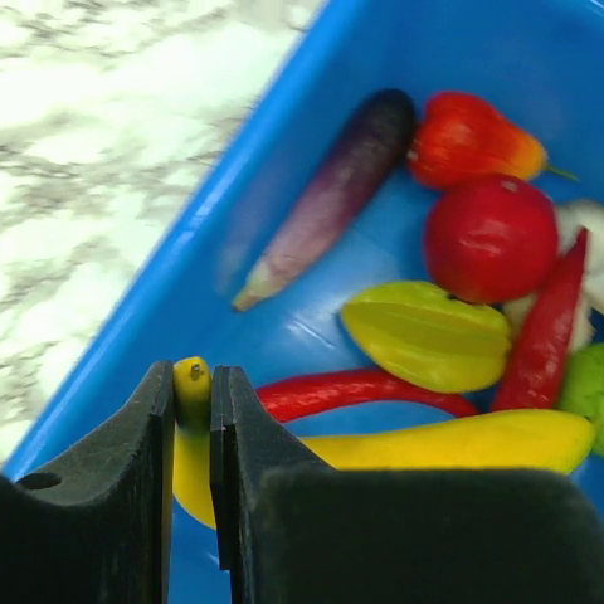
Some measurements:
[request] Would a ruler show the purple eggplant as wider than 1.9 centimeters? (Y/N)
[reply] Y.
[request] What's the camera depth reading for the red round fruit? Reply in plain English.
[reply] Approximately 29.0 centimeters.
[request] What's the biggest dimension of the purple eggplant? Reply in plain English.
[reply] I'd put the purple eggplant at 14.4 centimeters.
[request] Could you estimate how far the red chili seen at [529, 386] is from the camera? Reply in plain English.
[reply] It's roughly 29.6 centimeters from the lens.
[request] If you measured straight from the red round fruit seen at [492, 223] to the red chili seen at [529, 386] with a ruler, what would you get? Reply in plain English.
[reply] Best guess: 9.1 centimeters.
